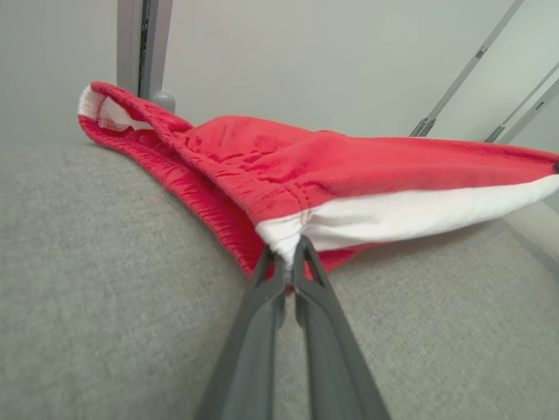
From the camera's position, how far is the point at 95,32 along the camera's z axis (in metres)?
0.396

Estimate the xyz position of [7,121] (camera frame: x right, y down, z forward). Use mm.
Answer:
(-383, -126, 408)

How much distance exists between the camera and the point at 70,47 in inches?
15.44

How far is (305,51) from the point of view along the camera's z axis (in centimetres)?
60.9

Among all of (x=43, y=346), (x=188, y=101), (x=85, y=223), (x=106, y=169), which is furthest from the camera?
(x=188, y=101)

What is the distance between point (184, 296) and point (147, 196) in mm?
59

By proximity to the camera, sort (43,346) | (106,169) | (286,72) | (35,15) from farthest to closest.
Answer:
(286,72), (35,15), (106,169), (43,346)

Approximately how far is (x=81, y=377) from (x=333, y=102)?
79.5 centimetres

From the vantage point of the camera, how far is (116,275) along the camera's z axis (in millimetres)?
106

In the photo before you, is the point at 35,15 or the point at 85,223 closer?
the point at 85,223

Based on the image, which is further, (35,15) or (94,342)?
(35,15)

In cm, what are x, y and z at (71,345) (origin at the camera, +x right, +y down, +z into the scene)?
(-6.2, 4.0, 8.4)

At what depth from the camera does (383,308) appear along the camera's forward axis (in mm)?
141

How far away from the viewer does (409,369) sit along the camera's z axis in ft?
0.395

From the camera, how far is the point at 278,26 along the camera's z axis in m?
0.538

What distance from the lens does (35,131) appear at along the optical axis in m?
0.437

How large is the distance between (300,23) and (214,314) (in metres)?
0.606

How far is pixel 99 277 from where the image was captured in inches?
4.06

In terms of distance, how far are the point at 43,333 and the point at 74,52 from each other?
17.84 inches

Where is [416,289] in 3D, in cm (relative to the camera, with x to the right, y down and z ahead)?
(8.0, 4.6, 16.0)

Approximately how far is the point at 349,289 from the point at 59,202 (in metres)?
0.136

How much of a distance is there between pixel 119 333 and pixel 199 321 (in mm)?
26

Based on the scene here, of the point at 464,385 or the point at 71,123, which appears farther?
the point at 71,123
